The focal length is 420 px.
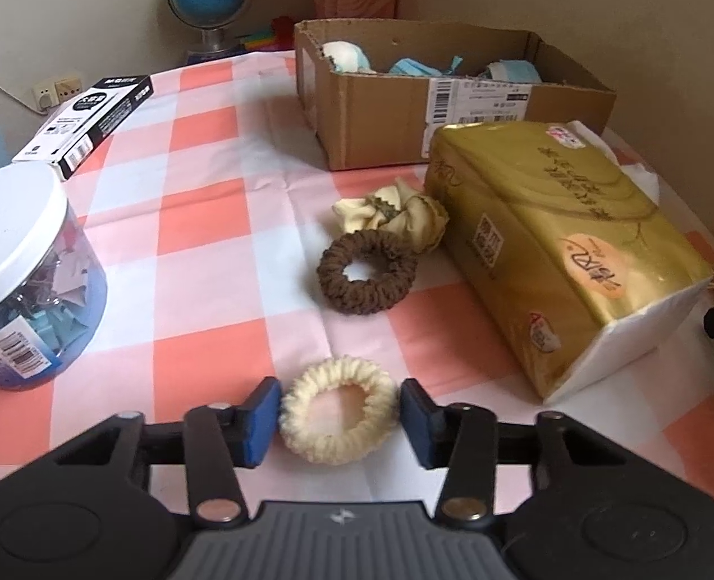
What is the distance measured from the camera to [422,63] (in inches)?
13.17

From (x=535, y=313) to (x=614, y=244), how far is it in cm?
4.4

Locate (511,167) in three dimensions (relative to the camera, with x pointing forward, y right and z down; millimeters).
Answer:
(174, 70, -55)

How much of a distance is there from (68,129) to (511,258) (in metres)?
0.350

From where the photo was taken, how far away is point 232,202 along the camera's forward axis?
24.3 cm

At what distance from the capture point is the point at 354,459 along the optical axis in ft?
0.455

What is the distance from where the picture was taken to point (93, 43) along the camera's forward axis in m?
0.873

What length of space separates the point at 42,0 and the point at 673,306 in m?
1.413

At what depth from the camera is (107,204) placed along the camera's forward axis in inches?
9.56

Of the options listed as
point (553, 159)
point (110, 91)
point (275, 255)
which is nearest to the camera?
point (553, 159)

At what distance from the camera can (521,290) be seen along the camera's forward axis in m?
0.163

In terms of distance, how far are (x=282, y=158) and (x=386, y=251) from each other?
0.120 m

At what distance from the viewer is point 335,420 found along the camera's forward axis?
0.153 metres

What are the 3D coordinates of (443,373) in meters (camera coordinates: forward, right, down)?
(0.176, 0.037, 0.036)

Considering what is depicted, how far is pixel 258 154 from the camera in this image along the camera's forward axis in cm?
27.6

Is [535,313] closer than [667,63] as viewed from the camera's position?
Yes

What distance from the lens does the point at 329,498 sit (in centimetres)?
13.9

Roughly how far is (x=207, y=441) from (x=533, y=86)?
271 millimetres

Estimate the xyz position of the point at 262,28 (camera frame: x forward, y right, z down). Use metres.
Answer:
(1.027, -0.268, -0.765)

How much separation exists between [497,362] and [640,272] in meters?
0.075

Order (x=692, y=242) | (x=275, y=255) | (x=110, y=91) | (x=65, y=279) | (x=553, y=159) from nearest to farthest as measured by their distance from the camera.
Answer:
(x=65, y=279)
(x=553, y=159)
(x=275, y=255)
(x=692, y=242)
(x=110, y=91)

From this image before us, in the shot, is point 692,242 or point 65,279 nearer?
point 65,279

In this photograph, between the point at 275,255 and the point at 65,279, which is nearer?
the point at 65,279
